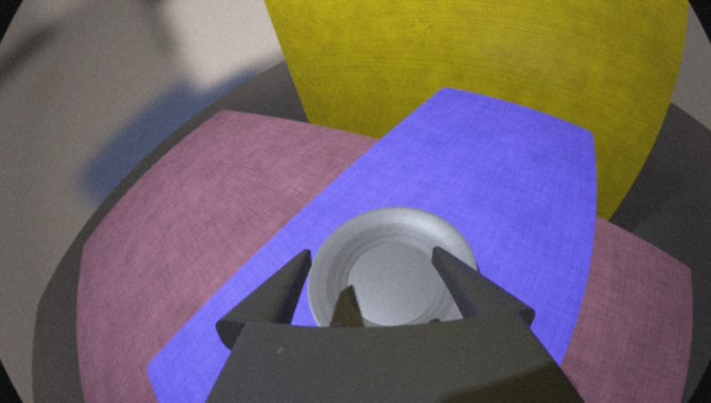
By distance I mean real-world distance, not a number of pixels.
The direct distance between the spot at pixel <147, 266> and the spot at pixel <206, 206> works out to 15.2 centimetres.
Between the spot at pixel <491, 164> and the plate at <385, 270>, the more distant from the lens is the spot at pixel <491, 164>.
Looking through the camera, the spot at pixel <397, 39> is about 52.4 centimetres away.
The spot at pixel <206, 206> appears at a camera distance of 34.7 centimetres.
